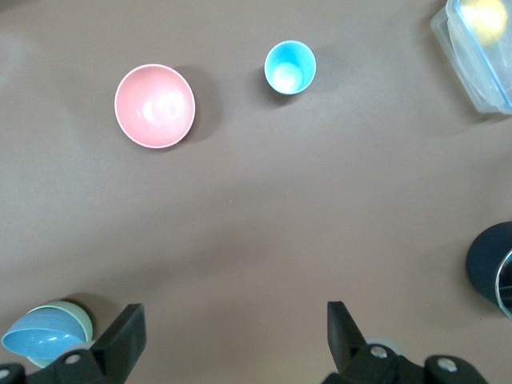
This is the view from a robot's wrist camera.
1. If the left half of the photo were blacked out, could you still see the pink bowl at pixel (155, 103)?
No
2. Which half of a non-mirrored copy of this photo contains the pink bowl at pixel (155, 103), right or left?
Left
